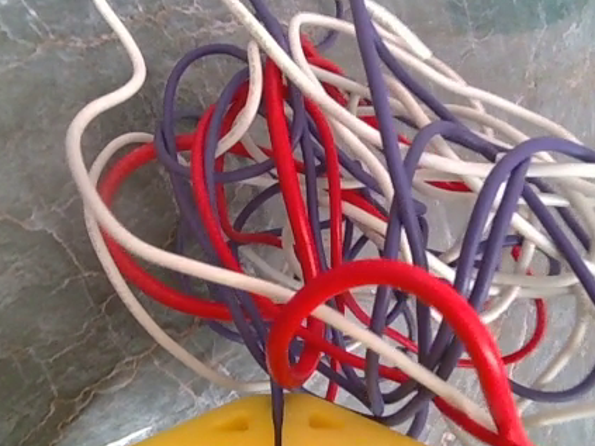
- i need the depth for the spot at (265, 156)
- 4.5in
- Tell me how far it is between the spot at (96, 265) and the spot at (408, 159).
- 2.3in
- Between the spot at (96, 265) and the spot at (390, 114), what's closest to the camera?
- the spot at (390, 114)
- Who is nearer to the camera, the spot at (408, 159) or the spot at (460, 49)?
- the spot at (408, 159)
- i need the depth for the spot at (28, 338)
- 3.5in
